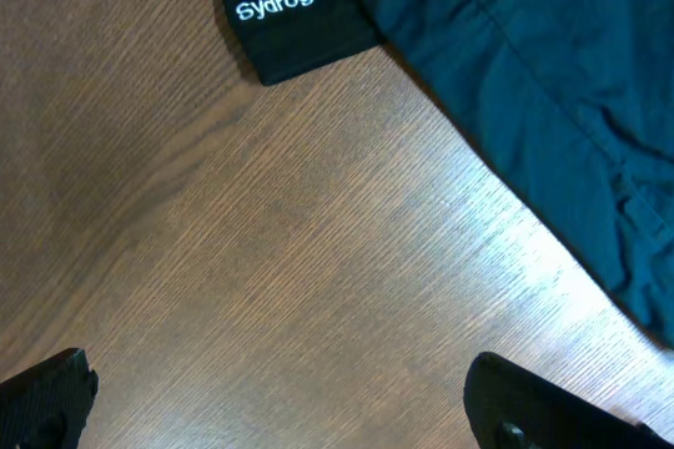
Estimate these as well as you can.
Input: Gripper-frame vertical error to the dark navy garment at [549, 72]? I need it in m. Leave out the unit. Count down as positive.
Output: -0.055
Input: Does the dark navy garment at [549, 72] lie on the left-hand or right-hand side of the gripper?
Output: right
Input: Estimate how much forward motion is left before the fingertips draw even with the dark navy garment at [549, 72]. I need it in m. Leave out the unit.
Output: 0.156
